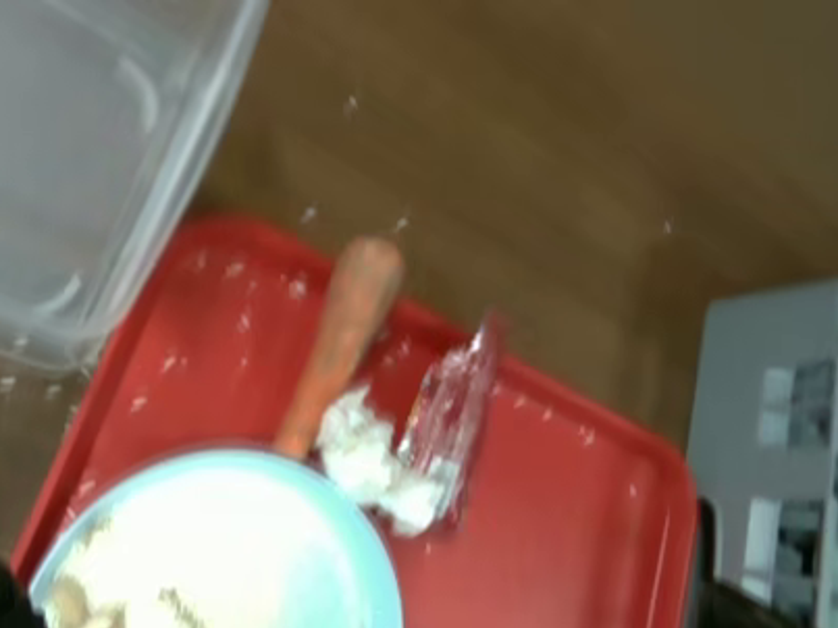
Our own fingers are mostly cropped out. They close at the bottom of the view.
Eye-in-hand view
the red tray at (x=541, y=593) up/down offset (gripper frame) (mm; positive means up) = -235
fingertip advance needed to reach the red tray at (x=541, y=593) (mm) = 247
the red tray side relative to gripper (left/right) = right
